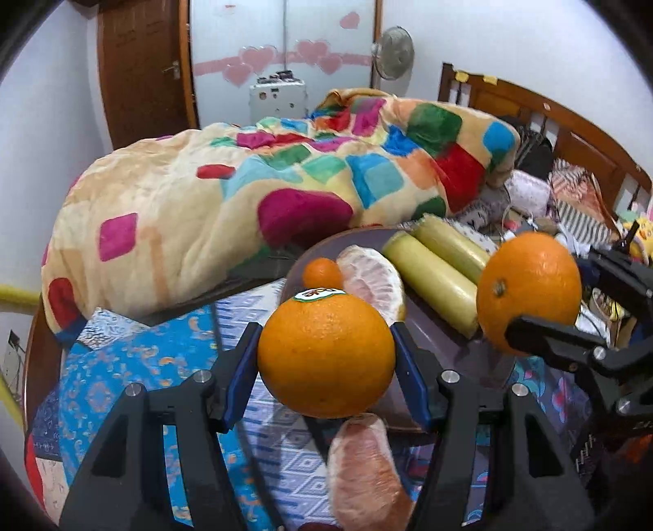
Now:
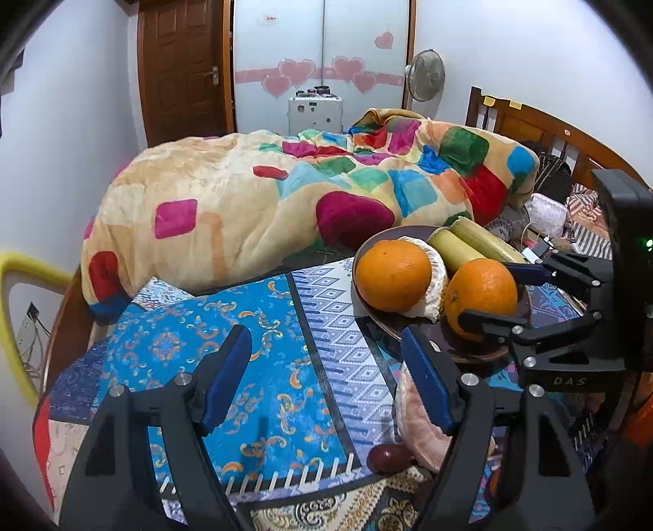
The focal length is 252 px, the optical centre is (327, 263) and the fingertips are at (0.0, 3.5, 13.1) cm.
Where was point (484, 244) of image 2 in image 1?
[452, 249]
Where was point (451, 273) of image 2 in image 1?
[414, 294]
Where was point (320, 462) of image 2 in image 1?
out of view
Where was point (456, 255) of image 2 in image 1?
[419, 268]
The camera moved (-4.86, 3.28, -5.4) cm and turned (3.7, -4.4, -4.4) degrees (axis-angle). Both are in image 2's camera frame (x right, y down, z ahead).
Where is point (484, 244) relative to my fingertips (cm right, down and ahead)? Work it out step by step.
Match in image 1: (452, 249)
Lens distortion: too large to triangulate
Estimated depth ≈ 23.5 cm
Right of the camera ≈ 17.1 cm
Down from the camera ≈ -2.1 cm
Offset = (right, down, depth) − fingertips = (17.1, -2.1, 23.5) − (0.0, 3.5, 13.1) = (17.1, -5.6, 10.4) cm
Is that point where the fingertips would close? no
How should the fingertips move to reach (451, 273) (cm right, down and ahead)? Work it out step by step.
Match in image 1: (414, 294)
Lens distortion: small
Corrected for the turn = (414, 294) rotated by (-3.7, 4.4, 4.4) degrees = (434, 320)
Disparity in y = 320 − 273 = 47 px
Pixels from centre = 320 − 263 = 57 px
Depth = (focal length × move down − pixels from centre × move ahead) / disparity = (252 × 3.28 − 57 × (-5.4)) / 47 = (826.56 − (-307.8)) / 47 = 1134.36 / 47 = 24.1 cm
Right of the camera ≈ 13.1 cm
Down from the camera ≈ 1.1 cm
Offset = (right, down, depth) − fingertips = (13.1, 1.1, 24.1) − (0.0, 3.5, 13.1) = (13.1, -2.4, 11.0) cm
Is that point where the fingertips would close? no
